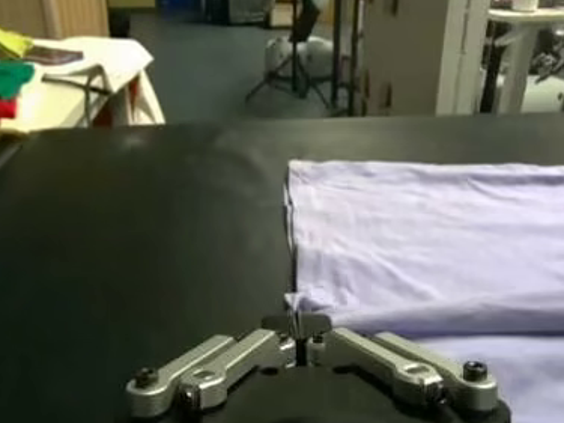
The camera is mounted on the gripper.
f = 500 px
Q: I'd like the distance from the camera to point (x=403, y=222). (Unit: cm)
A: 38.0 cm
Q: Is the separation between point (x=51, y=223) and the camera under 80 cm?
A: yes
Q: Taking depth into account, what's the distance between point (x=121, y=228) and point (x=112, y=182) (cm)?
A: 8.2 cm
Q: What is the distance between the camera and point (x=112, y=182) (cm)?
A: 44.1 cm
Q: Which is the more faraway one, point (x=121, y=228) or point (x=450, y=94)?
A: point (x=450, y=94)
